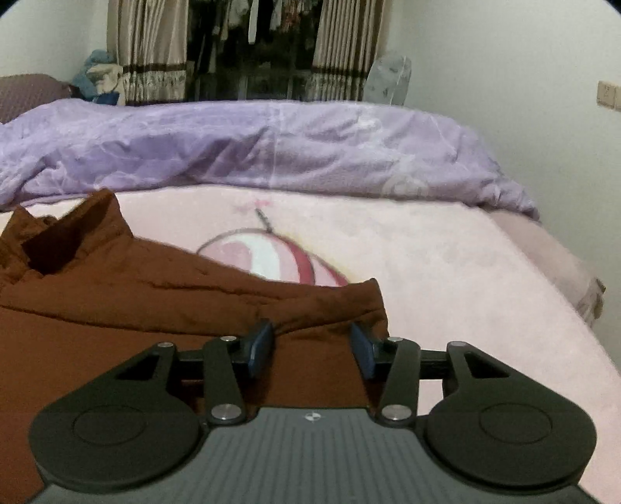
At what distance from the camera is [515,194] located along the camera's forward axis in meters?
0.459

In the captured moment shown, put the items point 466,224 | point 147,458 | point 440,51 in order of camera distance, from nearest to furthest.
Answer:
1. point 147,458
2. point 466,224
3. point 440,51

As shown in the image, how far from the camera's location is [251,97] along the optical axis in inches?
115.41

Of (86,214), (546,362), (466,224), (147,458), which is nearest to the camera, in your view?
(147,458)

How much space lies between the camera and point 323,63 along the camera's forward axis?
1899mm

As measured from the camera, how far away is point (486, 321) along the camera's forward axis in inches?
8.31

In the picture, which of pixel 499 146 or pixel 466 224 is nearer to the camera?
pixel 466 224

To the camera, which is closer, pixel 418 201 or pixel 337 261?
pixel 337 261

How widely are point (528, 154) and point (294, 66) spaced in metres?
2.606

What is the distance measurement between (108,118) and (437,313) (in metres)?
0.829

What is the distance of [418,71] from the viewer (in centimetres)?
166.7

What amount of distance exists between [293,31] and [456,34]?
1.758 meters

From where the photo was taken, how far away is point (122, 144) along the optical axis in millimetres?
376

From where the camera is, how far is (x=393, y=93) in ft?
6.163

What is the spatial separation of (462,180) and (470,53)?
1.364 m

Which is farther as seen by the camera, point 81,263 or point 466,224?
point 466,224

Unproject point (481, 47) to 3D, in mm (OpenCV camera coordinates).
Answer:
(872, -1117, 1009)

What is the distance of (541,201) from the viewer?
2.825ft

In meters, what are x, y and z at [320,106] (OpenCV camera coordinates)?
(0.013, -0.339, 0.573)

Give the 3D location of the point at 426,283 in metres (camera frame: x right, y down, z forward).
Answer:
(0.102, 0.021, 0.247)

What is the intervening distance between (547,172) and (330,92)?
1.753 metres

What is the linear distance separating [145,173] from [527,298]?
0.526 m

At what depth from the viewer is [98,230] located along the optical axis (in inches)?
8.38
